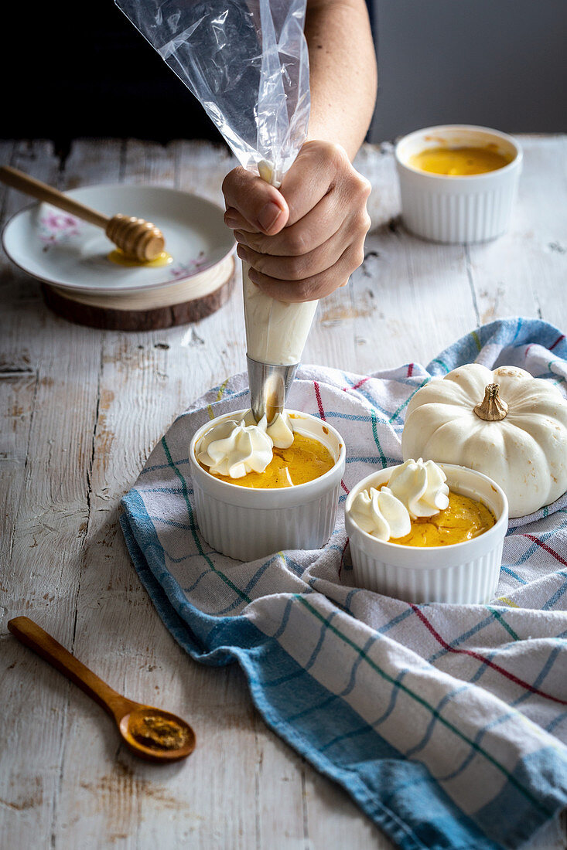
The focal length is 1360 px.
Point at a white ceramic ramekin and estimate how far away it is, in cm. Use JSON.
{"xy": [433, 562], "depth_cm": 75.3}
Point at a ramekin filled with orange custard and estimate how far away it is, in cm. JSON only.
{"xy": [426, 533], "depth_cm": 77.2}
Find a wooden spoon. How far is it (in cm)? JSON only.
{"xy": [125, 712], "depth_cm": 73.1}
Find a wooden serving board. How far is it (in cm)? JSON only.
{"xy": [147, 303], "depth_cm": 110.3}
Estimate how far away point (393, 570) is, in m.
0.766
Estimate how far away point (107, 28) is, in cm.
133.7
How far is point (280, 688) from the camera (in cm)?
74.9
